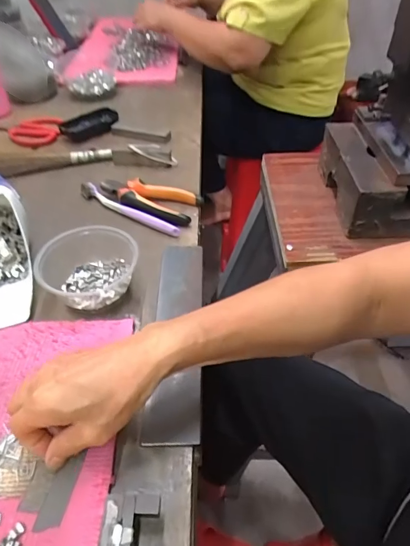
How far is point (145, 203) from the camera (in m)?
0.557
